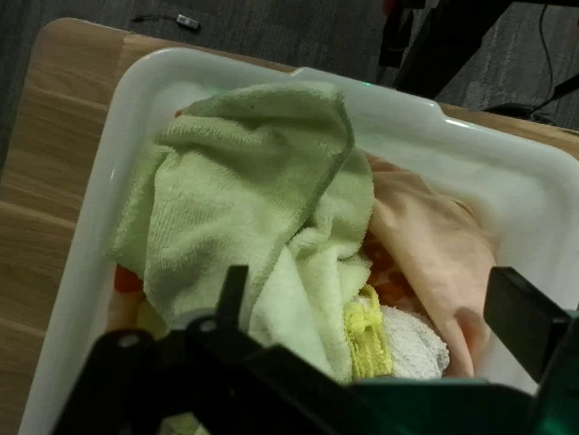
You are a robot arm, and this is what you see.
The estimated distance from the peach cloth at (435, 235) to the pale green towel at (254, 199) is 109 millimetres.
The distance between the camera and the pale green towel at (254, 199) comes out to 246 millimetres.
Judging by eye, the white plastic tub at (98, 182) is 244 millimetres from the camera.
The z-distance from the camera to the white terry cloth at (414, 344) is 250 millimetres.
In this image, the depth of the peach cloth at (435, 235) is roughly 263 millimetres.
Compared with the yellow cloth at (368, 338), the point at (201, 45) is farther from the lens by 1134 millimetres.
